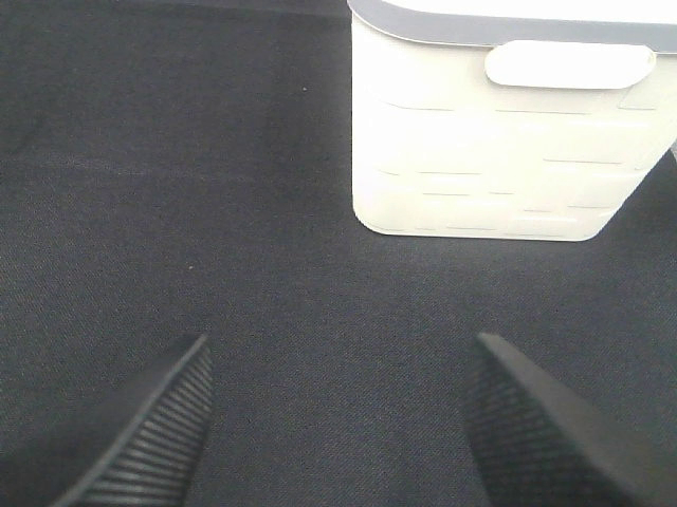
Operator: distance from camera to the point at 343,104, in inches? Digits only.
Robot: 18.3
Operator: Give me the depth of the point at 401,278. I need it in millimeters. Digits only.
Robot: 355
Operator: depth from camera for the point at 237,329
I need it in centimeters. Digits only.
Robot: 33.2
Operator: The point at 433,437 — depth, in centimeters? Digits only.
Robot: 29.3
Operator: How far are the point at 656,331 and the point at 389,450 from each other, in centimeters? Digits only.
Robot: 18.7
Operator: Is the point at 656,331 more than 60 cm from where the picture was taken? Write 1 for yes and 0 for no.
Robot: 0
